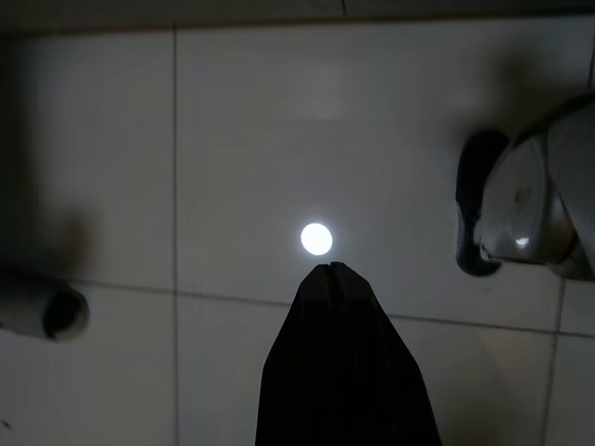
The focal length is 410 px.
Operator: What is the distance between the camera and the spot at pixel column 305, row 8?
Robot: 53.5 cm
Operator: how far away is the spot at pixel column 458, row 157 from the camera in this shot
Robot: 57.0 cm
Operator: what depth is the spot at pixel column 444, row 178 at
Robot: 58.0 cm
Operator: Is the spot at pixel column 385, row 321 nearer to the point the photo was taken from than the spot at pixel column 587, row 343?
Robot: yes
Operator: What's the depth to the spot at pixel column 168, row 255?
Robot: 70.1 cm
